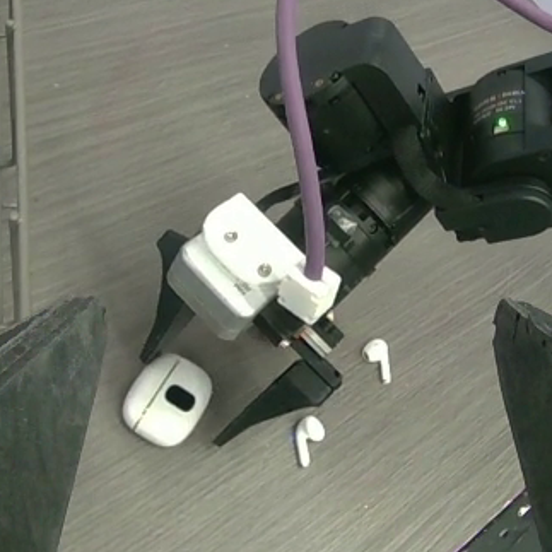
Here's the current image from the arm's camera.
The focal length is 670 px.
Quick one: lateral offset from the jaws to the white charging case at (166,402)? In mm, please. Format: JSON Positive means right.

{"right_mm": -83}

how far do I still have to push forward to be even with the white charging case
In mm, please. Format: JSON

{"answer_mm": 95}

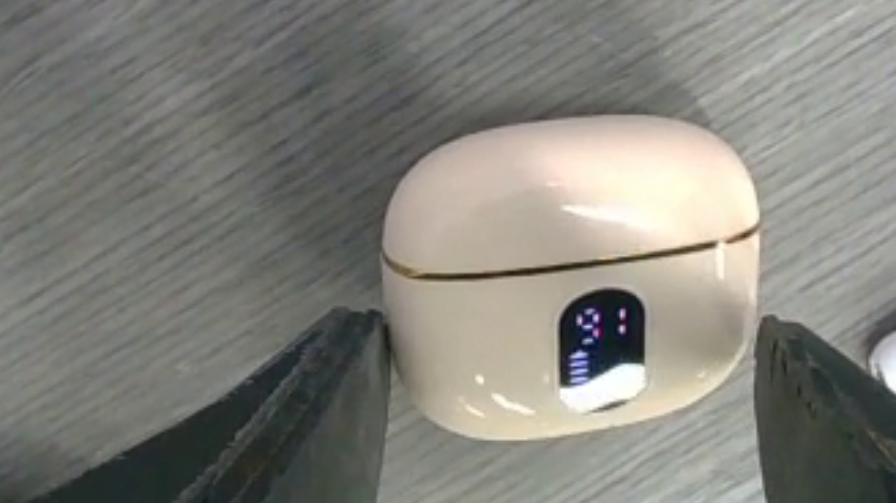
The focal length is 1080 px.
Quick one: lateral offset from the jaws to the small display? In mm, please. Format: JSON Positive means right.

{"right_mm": 4}

